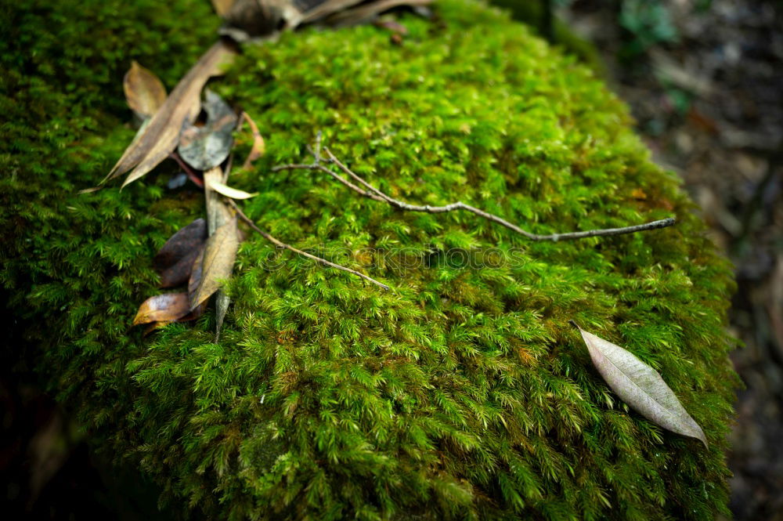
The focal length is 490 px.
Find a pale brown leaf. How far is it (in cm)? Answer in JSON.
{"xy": [171, 117], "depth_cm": 27.0}
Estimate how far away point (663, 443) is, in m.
0.192
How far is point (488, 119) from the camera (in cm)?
27.1
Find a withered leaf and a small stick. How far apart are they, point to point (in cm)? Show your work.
Withered leaf: at (214, 223), depth ≈ 23.9 cm
Small stick: at (457, 204), depth ≈ 23.8 cm
Offset in the image plane ≈ 12.0 cm
Depth offset = 23.9 − 23.8 = 0.1 cm
Straight-line distance = √(offset in the image plane² + depth offset²) = √(12.0² + 0.1²) = 12.0 cm
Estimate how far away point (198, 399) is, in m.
0.184
